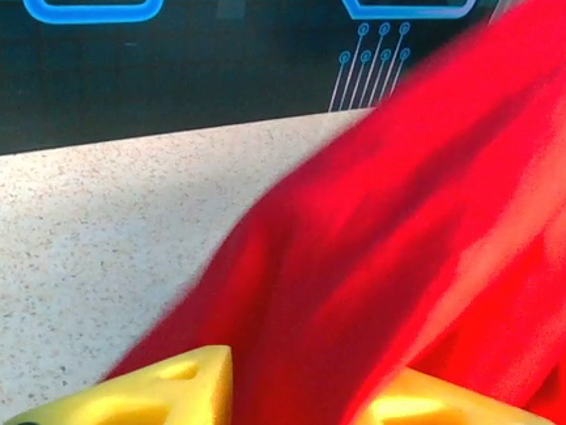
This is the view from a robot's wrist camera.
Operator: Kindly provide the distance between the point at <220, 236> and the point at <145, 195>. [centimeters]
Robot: 9.1cm
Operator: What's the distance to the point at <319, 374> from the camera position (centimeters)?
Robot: 8.3cm
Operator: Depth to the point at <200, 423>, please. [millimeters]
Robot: 67mm
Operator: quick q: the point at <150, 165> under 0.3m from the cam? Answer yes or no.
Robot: No
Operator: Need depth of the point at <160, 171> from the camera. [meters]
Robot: 0.554m
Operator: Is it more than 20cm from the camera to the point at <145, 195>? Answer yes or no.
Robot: Yes
